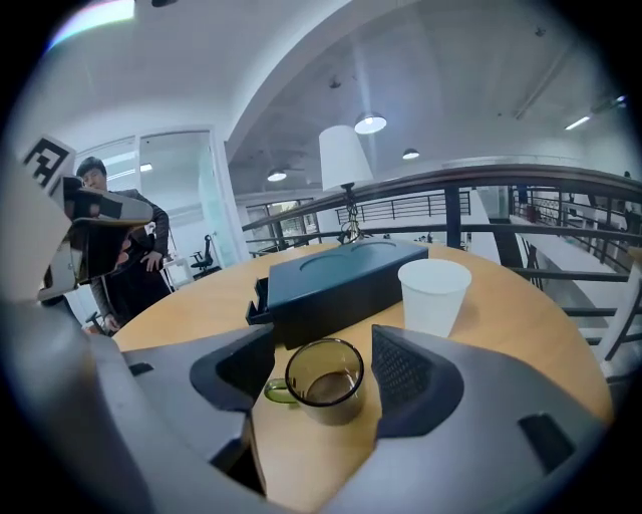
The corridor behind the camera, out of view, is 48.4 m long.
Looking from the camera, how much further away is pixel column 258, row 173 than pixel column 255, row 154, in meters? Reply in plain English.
Compared with pixel column 255, row 154, pixel column 258, row 173 is farther from the lens by 0.65 m.
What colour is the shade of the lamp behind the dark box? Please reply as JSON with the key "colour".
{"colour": "white"}
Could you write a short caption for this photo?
A robot gripper reaches towards a round wooden table beside a railing while a person stands nearby.
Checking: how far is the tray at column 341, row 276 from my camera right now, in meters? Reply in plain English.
The tray at column 341, row 276 has a depth from the camera of 0.18 m.
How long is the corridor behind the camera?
The corridor behind the camera is 48.4 m long.
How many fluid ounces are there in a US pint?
There are 16 US fluid ounces in a US pint.
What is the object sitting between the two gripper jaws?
A tinted glass mug
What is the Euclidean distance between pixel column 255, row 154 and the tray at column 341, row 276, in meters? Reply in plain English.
The estimated distance from the tray at column 341, row 276 to pixel column 255, row 154 is 5.05 m.
